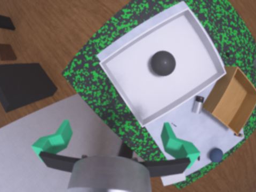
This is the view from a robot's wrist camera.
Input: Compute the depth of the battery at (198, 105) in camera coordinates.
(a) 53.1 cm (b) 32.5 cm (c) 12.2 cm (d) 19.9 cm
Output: (b) 32.5 cm
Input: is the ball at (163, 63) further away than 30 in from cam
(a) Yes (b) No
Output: (b) No
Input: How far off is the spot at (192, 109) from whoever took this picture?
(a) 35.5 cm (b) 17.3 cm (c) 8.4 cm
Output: (a) 35.5 cm
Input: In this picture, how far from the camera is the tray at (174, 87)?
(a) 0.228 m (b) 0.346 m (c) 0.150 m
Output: (b) 0.346 m
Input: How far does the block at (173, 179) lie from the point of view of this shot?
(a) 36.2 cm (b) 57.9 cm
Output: (a) 36.2 cm
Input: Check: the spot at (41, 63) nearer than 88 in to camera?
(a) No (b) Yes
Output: (b) Yes
